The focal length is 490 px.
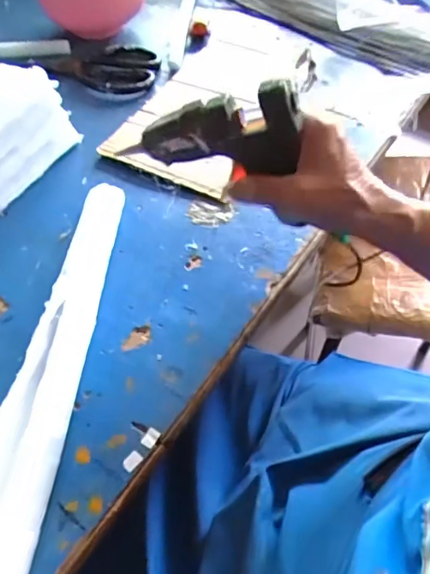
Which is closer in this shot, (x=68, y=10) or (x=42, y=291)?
(x=42, y=291)

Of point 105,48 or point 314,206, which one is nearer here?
point 314,206

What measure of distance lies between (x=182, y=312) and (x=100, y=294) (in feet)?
0.213

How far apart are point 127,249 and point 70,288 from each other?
68mm

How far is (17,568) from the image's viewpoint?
252 mm

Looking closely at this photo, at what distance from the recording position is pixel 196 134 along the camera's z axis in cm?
33.3

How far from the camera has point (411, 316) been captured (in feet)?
2.117

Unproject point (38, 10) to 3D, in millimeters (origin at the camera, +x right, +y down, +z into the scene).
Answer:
(-231, -361, 638)

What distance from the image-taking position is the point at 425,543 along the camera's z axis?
0.200 metres

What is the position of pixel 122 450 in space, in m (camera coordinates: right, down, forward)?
(-0.059, 0.105, 0.310)

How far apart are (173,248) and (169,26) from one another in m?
0.382

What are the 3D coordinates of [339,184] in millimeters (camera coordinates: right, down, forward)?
(79, -65, 329)

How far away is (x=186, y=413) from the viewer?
33.0cm

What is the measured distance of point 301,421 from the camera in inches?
16.80

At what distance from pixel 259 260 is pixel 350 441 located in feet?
0.515

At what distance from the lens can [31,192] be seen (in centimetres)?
46.7

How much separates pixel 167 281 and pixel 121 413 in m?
0.117

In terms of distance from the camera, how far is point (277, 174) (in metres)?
0.344

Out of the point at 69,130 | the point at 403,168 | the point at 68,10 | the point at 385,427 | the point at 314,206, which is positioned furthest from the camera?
the point at 403,168

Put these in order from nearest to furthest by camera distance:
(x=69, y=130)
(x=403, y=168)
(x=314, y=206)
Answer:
1. (x=314, y=206)
2. (x=69, y=130)
3. (x=403, y=168)

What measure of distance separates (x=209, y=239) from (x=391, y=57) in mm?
352

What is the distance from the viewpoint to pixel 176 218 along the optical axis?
441 mm

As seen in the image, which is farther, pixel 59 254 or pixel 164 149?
pixel 59 254
